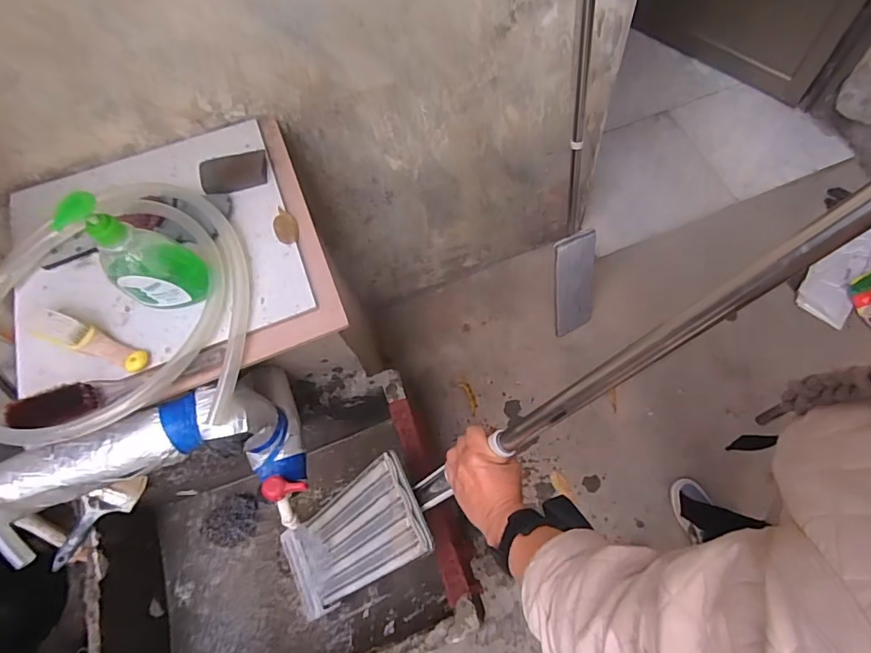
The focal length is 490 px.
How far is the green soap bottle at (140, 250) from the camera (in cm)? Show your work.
Edge pixels: (66, 196), (197, 303)
Physical size ≈ 19.4 cm
Apparent size = √((197 - 66)² + (303 - 196)²) = 169 px
Distance = focal length · physical size / apparent size = 490 · 19.4 / 169 = 56.2 cm
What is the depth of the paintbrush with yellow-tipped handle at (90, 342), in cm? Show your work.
Edge pixels: (33, 317), (148, 367)
Physical size ≈ 15.1 cm
Apparent size = √((148 - 33)² + (367 - 317)²) = 125 px
Distance = focal length · physical size / apparent size = 490 · 15.1 / 125 = 59.2 cm
